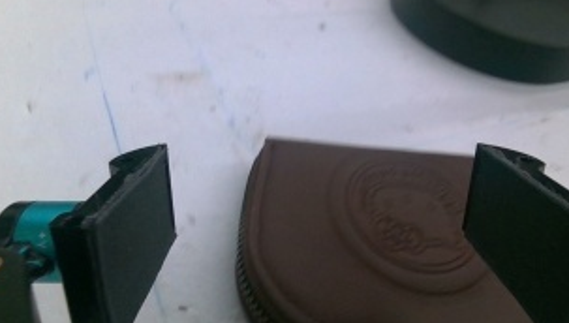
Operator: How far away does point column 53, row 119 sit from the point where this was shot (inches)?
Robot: 7.3 inches
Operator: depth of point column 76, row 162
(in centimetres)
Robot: 17.1 centimetres
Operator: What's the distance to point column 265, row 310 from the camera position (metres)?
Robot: 0.121 metres
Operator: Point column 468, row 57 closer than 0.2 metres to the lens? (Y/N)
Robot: N
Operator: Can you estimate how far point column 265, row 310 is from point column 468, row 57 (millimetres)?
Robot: 222 millimetres
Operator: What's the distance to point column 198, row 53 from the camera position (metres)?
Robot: 0.235 metres
